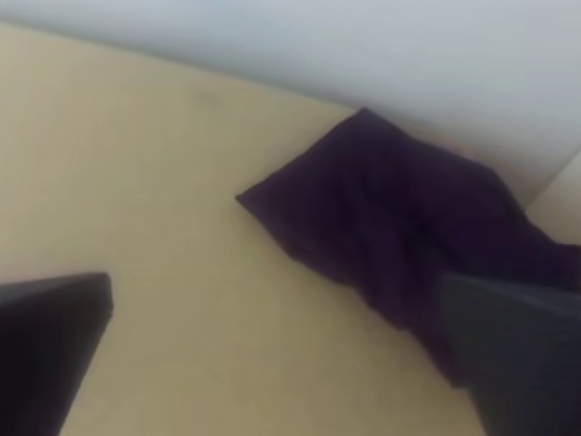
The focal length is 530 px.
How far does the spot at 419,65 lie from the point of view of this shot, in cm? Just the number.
66.0
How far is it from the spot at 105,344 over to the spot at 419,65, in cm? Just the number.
51.9
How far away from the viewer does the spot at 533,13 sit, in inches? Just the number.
23.2
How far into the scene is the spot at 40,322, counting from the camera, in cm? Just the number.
7.8
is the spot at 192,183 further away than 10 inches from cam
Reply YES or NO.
YES.
